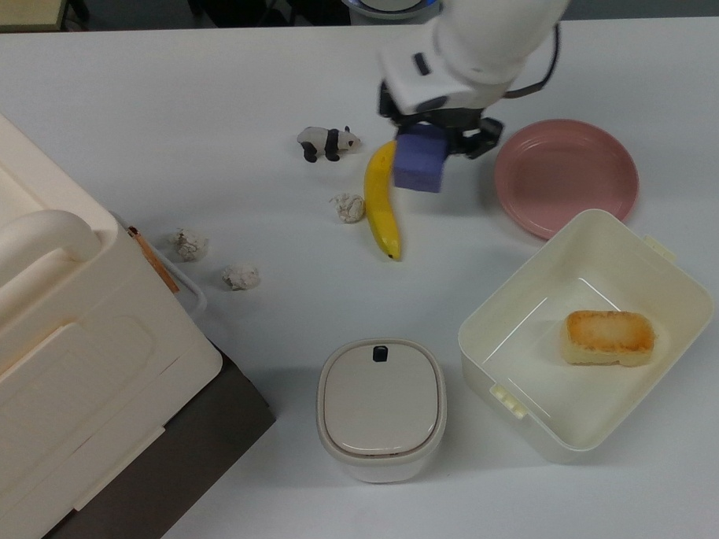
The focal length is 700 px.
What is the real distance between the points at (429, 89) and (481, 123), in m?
0.14
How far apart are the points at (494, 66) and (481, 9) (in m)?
0.07
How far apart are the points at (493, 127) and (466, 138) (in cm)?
5.3
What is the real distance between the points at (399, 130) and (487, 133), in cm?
10.9
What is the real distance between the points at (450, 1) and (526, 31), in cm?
8.0
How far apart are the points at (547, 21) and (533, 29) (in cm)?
1.2
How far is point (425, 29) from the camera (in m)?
0.63
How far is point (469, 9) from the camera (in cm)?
55.4
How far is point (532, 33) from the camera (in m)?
0.56
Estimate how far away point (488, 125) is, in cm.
75.5
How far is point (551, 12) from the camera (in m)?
0.54
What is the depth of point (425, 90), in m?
0.62
